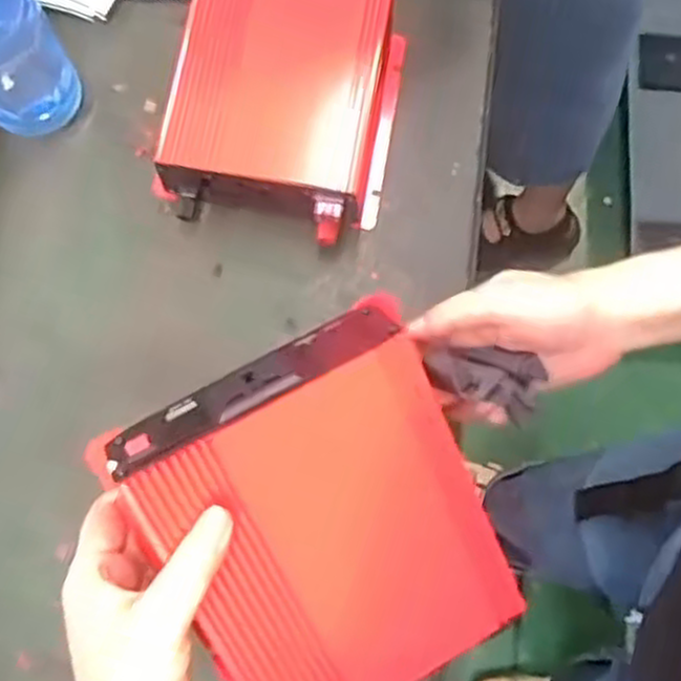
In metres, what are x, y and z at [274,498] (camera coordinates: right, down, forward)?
(-0.029, 0.071, 0.372)

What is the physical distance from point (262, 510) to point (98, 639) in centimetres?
9.2

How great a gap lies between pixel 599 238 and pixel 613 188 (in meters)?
0.091

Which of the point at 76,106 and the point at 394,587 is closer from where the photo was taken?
the point at 394,587

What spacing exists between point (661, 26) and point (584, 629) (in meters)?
0.947

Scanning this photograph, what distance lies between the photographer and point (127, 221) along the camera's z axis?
607 mm

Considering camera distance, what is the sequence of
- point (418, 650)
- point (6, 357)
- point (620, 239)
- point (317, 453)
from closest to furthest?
point (317, 453), point (418, 650), point (6, 357), point (620, 239)

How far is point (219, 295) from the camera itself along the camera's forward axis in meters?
0.600

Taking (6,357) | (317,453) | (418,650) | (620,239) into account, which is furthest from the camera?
(620,239)

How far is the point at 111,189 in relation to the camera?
2.018 ft

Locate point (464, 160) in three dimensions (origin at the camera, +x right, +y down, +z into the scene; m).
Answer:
(0.096, -0.140, 0.634)

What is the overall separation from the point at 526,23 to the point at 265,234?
0.390 m

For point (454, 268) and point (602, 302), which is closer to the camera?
point (602, 302)

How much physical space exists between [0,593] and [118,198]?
28.3 centimetres

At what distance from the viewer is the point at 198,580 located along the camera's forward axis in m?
0.353

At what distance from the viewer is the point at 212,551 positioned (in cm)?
35.3

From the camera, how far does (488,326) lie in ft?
1.432

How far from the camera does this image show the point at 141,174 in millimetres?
620

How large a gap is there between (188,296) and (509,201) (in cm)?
77.6

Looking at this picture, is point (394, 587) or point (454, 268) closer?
point (394, 587)

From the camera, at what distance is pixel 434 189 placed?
63.0 centimetres

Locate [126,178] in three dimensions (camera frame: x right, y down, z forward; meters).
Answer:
(-0.159, -0.121, 0.619)

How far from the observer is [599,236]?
4.553 feet
